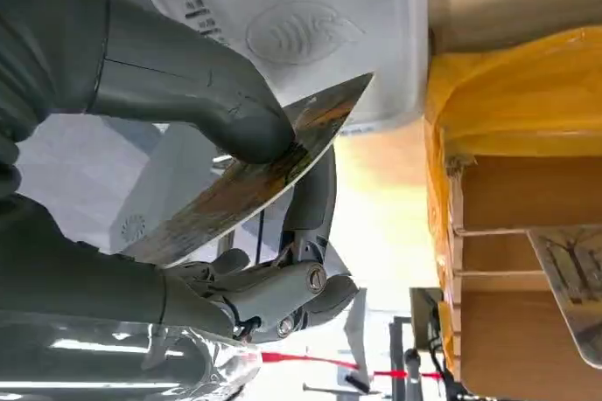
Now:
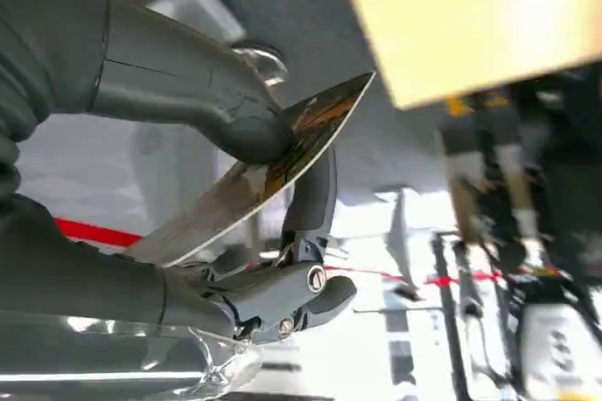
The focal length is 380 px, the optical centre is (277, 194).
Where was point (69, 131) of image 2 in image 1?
[50, 177]
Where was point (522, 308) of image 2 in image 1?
out of view
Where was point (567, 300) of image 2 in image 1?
out of view
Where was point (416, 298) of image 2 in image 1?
[370, 391]
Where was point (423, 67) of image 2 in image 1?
[383, 270]
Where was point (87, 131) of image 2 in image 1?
[68, 180]
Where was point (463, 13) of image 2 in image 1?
[417, 255]
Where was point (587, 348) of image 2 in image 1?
out of view
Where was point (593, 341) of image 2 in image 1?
out of view
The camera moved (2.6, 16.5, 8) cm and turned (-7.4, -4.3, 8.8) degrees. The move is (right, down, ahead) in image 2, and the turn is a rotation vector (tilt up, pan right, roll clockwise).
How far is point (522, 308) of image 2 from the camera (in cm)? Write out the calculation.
Match in image 1: out of view, so can't triangulate
Estimated depth ~ 146.4 cm
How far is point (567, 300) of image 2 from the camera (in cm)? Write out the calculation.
Match in image 1: out of view, so can't triangulate
Estimated depth ~ 143.0 cm
